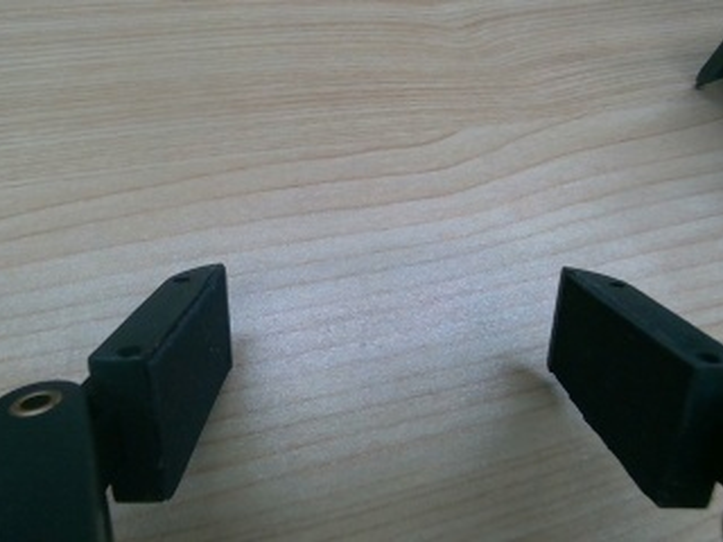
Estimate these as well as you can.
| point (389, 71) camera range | 15.7 centimetres |
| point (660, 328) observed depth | 7.3 centimetres |
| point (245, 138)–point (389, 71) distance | 5.3 centimetres |
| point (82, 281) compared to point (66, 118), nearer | Point (82, 281) |
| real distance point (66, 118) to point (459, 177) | 11.4 centimetres |
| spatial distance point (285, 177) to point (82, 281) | 5.7 centimetres |
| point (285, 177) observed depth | 13.4 centimetres |
